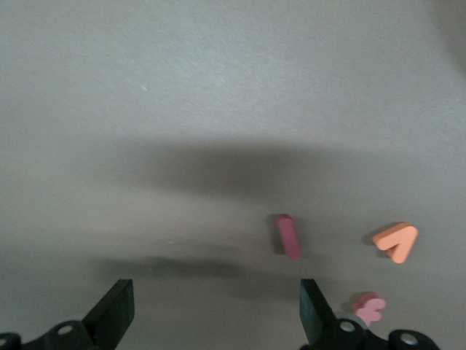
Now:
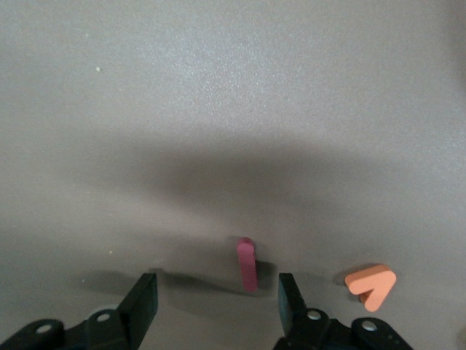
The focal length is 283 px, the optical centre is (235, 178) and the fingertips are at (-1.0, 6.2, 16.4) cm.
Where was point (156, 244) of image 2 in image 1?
[205, 231]
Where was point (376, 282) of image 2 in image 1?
[400, 237]
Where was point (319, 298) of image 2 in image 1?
[352, 258]
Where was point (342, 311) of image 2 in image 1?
[372, 267]
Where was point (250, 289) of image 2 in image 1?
[295, 257]
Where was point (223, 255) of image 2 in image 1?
[266, 231]
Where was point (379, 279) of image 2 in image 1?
[402, 235]
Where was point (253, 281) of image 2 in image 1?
[296, 249]
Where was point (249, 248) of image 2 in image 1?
[288, 222]
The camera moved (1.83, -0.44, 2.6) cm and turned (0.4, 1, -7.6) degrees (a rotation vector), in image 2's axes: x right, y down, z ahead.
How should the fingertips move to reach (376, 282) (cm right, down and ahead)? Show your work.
In image 1: (400, 237)
Lens distortion: small
Corrected for the turn = (400, 237) rotated by (-0.4, -1, 7.6) degrees = (384, 259)
Parallax in y = 259 - 282 = -23 px
Pixels from centre = 259 - 178 = 81 px
Depth = (focal length * move down - pixels from centre * move ahead) / parallax = (283 * (-0.44) - 81 * 2.6) / (-23) = (-124.52 - 210.6) / (-23) = -335.12 / (-23) = 14.6 cm
Right of the camera = (x - centre x) * depth / focal length = (376 - 235) * 14.6 / 283 = 7.3 cm
Down from the camera = (y - centre y) * depth / focal length = (282 - 178) * 14.6 / 283 = 5.4 cm
From the fingertips = (right, down, depth) - fingertips = (7.3, 5.4, 14.6) - (-1.0, 6.2, 16.4) = (8.3, -0.8, -1.8) cm
Between the fingers? no
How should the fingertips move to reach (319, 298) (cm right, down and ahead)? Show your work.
In image 1: (352, 258)
Lens distortion: small
Corrected for the turn = (352, 258) rotated by (-0.4, -1, 7.6) degrees = (335, 274)
Parallax in y = 274 - 298 = -24 px
Pixels from centre = 274 - 178 = 96 px
Depth = (focal length * move down - pixels from centre * move ahead) / parallax = (283 * (-0.44) - 96 * 2.6) / (-24) = (-124.52 - 249.6) / (-24) = -374.12 / (-24) = 15.6 cm
Right of the camera = (x - centre x) * depth / focal length = (319 - 235) * 15.6 / 283 = 4.6 cm
Down from the camera = (y - centre y) * depth / focal length = (298 - 178) * 15.6 / 283 = 6.6 cm
From the fingertips = (right, down, depth) - fingertips = (4.6, 6.6, 15.6) - (-1.0, 6.2, 16.4) = (5.6, 0.4, -0.8) cm
Between the fingers? no
